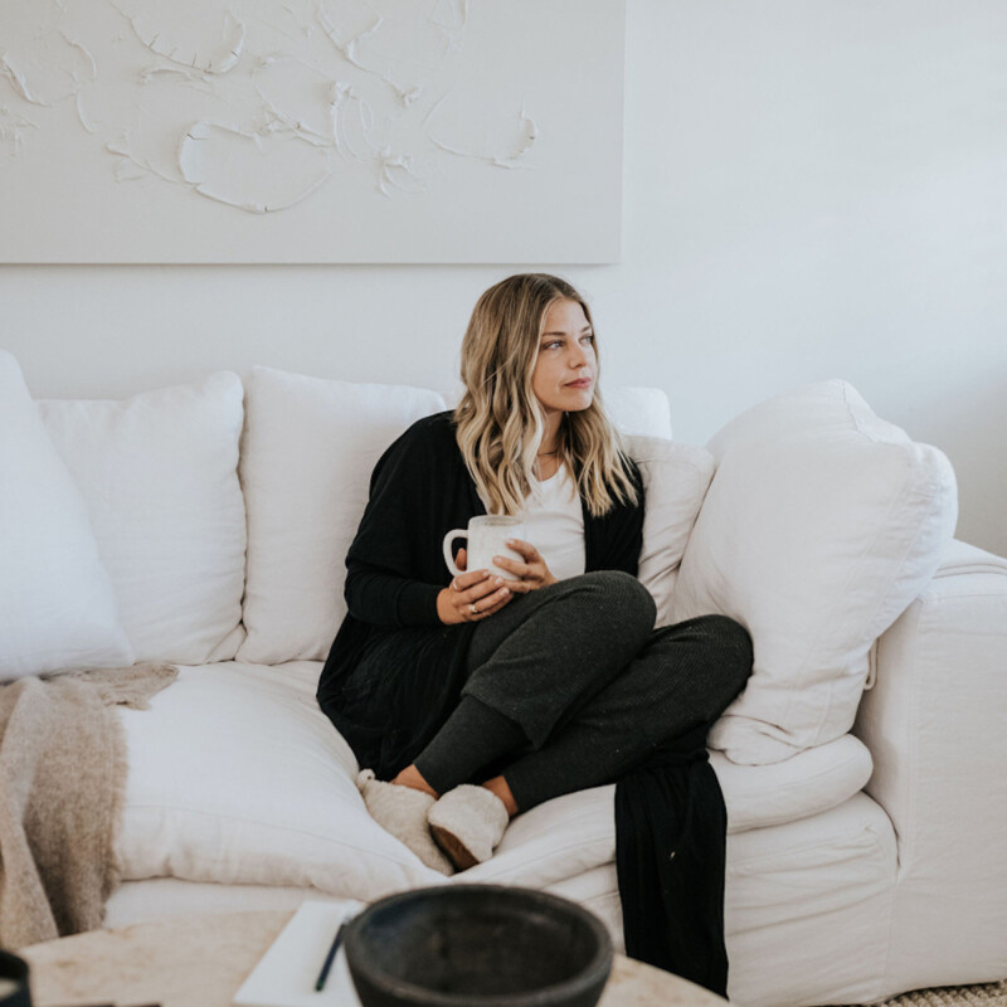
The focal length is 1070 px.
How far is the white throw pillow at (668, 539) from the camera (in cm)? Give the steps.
Endpoints: (642, 436), (663, 624)
Real size ≈ 33.6 cm
Size in the image = √((663 - 642)² + (624 - 436)²) = 189 px
Depth = focal length · real size / size in the image = 1070 · 33.6 / 189 = 190.2 cm
